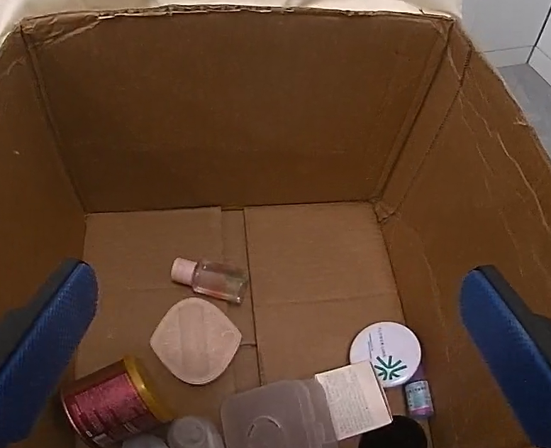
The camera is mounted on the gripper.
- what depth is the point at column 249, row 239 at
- 0.399m
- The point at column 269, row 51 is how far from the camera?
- 0.266m
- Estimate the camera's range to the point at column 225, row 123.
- 0.316m
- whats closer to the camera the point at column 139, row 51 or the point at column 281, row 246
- the point at column 139, row 51
